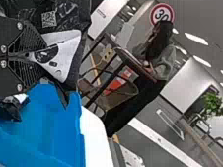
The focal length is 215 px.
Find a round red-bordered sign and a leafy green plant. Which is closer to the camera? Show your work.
Round red-bordered sign: pixel (155, 12), depth ≈ 365.6 cm
Leafy green plant: pixel (212, 104), depth ≈ 650.3 cm
Depths: 365.6 < 650.3
Closer: round red-bordered sign
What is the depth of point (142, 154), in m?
2.97
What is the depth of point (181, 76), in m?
6.78
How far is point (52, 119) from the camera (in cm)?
57.7
